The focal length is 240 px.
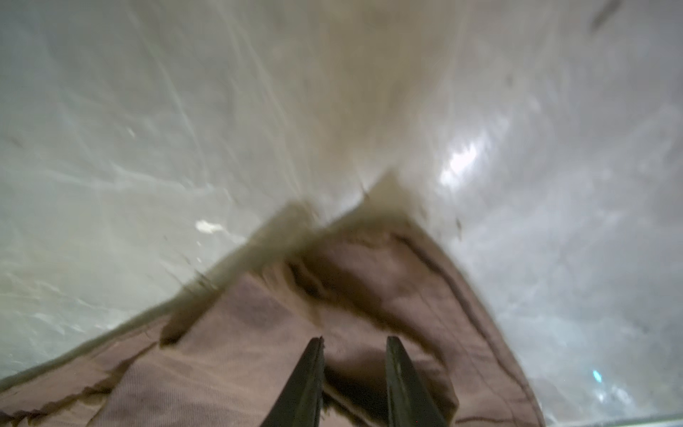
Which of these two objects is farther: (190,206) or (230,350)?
(230,350)

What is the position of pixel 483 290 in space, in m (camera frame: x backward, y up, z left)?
(-0.099, -0.029, -0.058)

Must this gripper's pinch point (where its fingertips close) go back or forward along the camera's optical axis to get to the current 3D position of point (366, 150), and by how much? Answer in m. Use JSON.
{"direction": "back", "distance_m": 0.026}

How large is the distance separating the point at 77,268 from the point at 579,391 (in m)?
0.282

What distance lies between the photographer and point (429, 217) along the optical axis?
0.080 metres

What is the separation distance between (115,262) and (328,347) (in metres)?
0.106

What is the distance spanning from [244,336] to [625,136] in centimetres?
16.2

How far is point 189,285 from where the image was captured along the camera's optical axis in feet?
0.369

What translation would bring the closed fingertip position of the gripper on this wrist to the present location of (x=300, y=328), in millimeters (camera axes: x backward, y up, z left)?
(-22, -1, 21)

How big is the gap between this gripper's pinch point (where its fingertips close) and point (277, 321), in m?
0.039

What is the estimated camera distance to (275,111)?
66mm

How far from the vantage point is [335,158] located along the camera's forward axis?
0.071 m

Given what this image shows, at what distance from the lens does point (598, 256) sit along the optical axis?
0.085 m

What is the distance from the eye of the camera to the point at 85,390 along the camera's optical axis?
0.189m

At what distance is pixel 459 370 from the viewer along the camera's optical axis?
0.428ft

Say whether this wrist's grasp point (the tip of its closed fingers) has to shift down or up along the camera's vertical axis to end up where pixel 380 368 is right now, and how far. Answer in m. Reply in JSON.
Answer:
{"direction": "down", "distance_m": 0.027}

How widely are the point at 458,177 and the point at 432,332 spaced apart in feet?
0.244

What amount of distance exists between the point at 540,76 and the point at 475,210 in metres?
0.036

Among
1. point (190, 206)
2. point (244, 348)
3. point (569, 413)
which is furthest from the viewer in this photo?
point (569, 413)

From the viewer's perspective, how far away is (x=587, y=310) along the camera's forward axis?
10.2 cm

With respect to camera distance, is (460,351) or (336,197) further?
(460,351)

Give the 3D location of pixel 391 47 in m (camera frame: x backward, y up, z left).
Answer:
(-0.055, 0.036, -0.011)

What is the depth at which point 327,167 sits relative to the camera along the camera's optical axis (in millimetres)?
73

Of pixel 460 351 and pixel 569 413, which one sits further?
pixel 569 413

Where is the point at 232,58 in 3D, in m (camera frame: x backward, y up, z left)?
(-0.059, 0.036, 0.027)

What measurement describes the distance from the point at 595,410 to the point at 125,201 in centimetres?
29.0

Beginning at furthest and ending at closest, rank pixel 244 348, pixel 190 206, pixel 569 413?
1. pixel 569 413
2. pixel 244 348
3. pixel 190 206
